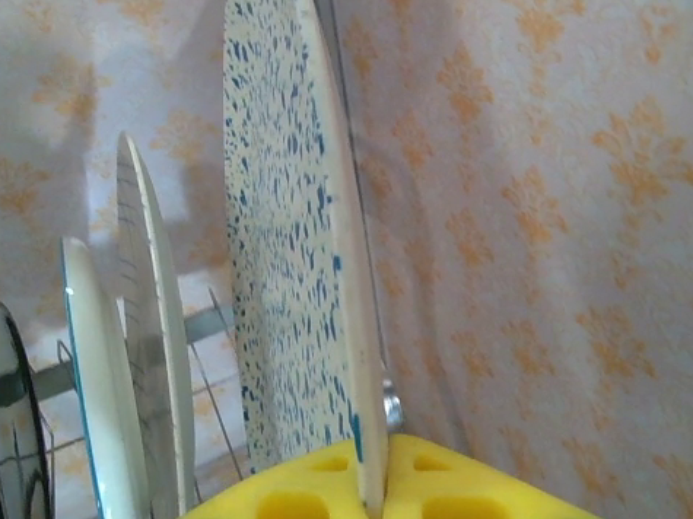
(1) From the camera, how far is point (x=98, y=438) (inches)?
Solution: 10.2in
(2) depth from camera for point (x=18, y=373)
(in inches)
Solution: 15.0in
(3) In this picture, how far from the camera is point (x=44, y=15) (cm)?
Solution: 43.4cm
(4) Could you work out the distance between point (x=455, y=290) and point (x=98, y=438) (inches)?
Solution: 12.2in
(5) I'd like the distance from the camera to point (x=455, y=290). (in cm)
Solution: 48.7cm
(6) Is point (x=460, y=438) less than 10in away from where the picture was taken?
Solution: No
